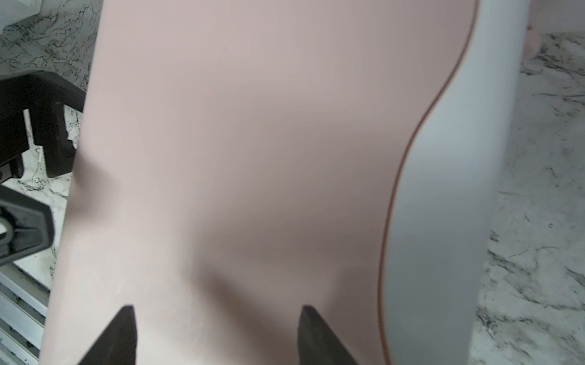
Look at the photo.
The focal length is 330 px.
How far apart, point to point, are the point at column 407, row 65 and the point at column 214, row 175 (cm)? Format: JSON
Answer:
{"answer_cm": 7}
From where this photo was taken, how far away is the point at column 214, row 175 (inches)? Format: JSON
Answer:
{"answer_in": 5}
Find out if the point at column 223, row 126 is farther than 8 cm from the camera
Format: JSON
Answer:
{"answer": true}
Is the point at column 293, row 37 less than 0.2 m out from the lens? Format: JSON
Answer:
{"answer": true}
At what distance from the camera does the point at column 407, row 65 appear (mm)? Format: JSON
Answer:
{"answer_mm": 111}
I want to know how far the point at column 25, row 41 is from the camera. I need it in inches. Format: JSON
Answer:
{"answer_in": 11}
